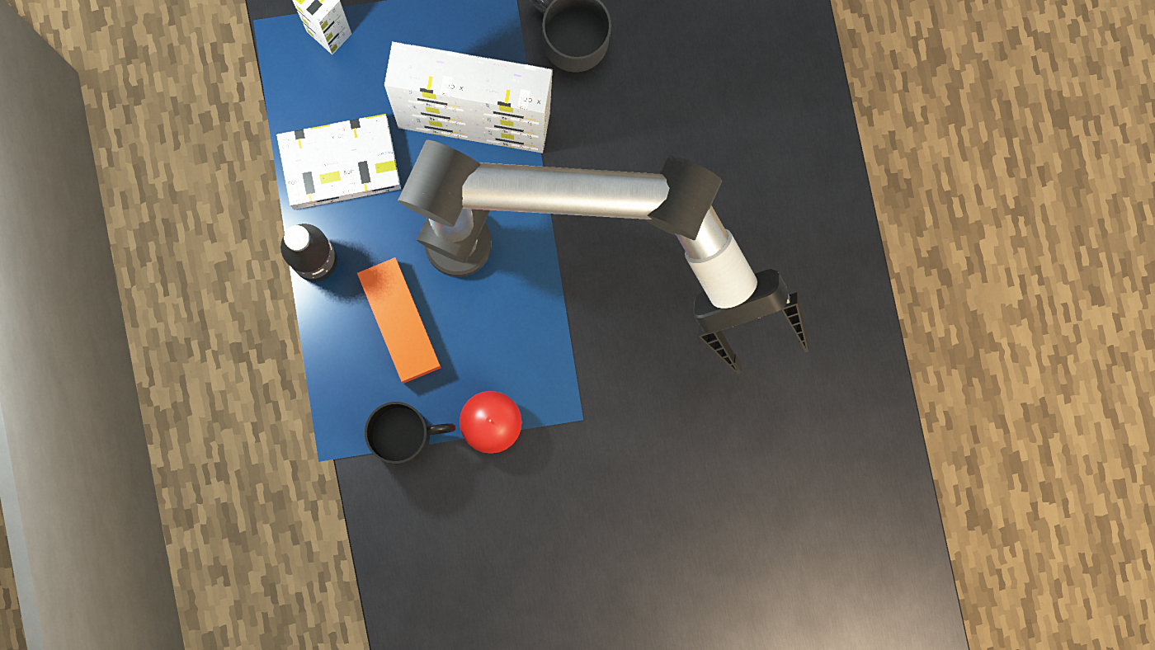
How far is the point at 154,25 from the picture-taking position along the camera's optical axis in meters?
3.624

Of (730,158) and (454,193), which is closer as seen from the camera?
(454,193)

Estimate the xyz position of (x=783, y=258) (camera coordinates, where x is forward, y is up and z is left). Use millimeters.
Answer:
(2902, 89, -277)

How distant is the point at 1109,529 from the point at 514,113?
57.93 inches

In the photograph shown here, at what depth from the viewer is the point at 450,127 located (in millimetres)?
2826

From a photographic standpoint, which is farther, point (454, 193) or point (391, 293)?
point (391, 293)

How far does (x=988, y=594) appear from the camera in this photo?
3.574 meters

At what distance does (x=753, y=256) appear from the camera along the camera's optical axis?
2.901m

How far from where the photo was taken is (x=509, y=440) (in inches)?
110.64

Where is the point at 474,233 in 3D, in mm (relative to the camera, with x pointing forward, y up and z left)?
(2680, 113, 128)

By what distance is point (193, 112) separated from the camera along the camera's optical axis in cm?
361.3

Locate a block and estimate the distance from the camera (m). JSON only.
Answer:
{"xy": [398, 320], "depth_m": 2.837}

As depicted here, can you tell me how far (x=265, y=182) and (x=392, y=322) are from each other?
33.47 inches

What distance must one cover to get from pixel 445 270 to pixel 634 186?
524 mm

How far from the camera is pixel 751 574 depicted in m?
2.864

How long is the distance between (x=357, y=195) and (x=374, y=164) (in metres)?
0.050

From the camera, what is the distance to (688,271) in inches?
114.06
